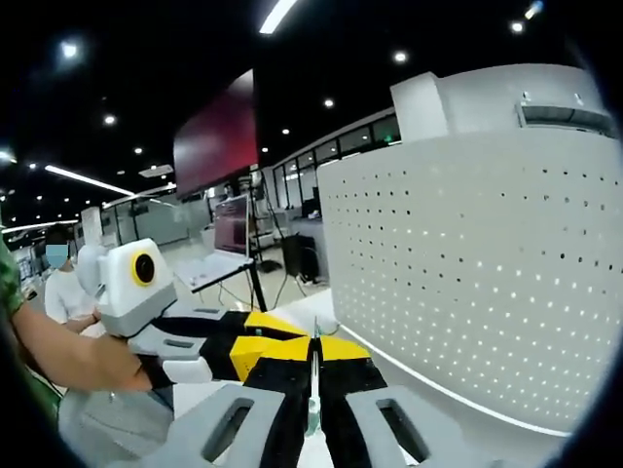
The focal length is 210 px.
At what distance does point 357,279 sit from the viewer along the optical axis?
375mm

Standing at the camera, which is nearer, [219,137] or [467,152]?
[467,152]

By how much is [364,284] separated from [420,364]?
0.180 metres

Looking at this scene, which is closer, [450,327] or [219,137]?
[450,327]

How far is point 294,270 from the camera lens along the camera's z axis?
279.5 centimetres

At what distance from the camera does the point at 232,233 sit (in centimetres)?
79.0

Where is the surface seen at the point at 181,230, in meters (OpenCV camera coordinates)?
(-3.744, -0.302, 4.914)

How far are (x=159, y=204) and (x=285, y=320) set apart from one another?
19.961ft

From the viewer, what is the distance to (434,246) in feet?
0.730

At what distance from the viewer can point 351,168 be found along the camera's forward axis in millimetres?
320

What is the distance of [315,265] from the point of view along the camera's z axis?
2.676 meters

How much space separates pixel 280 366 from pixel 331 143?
5.067 metres

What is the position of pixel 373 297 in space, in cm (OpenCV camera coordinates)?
(10.4, 10.1, 34.7)

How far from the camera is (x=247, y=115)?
0.507 meters

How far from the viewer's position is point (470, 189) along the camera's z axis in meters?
0.165

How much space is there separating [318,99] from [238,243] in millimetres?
3556

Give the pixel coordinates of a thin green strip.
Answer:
(312, 417)

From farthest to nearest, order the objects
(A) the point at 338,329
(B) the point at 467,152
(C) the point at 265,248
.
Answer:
(C) the point at 265,248 > (A) the point at 338,329 > (B) the point at 467,152
